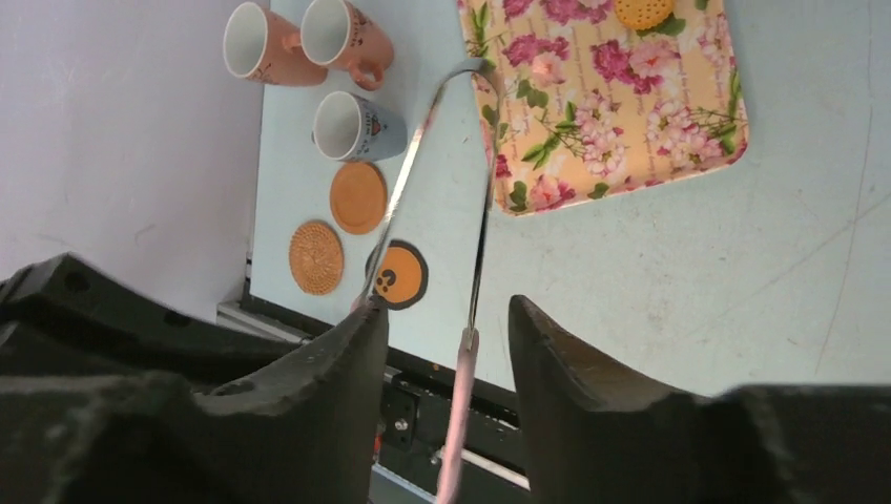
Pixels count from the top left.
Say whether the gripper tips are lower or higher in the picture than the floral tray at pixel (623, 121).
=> lower
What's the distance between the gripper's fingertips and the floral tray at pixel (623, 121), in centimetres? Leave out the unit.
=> 31
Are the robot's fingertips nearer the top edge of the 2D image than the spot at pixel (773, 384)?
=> yes
